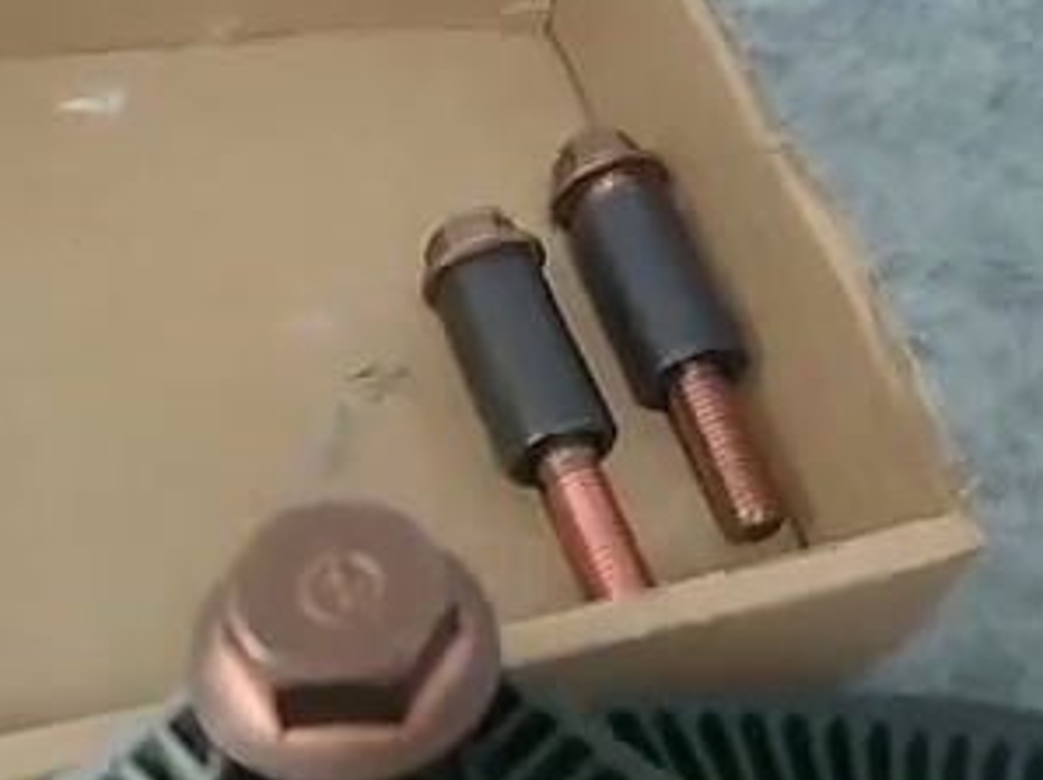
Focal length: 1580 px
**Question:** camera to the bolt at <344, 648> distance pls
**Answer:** 10.0 cm

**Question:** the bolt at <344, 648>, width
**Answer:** 1.9 cm

